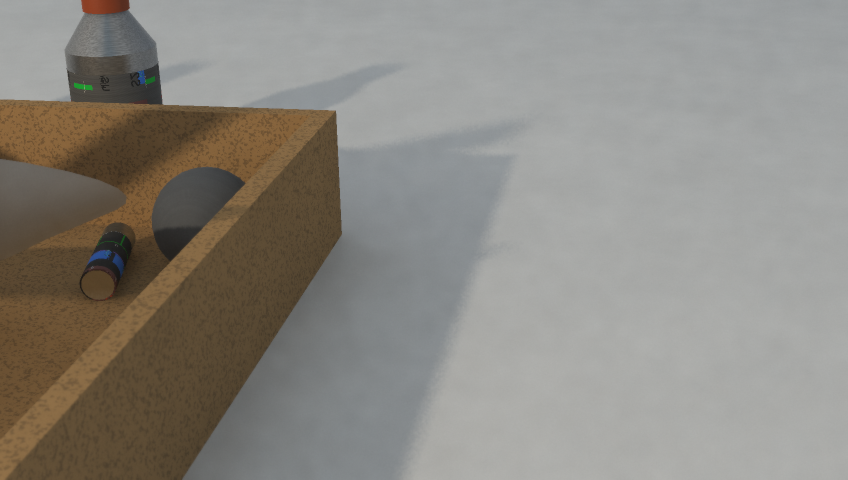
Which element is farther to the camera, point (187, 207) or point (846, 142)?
point (846, 142)

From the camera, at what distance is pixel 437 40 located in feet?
3.808

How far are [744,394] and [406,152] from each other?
14.90 inches

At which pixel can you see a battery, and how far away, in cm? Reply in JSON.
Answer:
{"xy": [108, 262], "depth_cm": 60.3}

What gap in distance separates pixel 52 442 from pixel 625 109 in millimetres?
653

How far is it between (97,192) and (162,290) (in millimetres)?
61

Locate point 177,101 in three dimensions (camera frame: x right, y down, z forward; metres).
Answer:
(-0.203, -0.114, 0.966)

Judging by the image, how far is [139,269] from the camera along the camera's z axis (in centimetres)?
63.7

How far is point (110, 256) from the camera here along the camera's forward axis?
61.0 cm

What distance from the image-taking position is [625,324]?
22.50 inches

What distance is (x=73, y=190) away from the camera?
0.454 m

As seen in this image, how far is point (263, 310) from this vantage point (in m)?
0.545

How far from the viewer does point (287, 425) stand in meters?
0.490

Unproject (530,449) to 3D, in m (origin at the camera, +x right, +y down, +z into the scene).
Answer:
(0.043, 0.084, 0.469)

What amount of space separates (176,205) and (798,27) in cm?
80.1

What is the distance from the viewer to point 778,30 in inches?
46.31

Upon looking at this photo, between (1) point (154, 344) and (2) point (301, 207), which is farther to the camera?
(2) point (301, 207)

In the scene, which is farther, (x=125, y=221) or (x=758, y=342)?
(x=125, y=221)
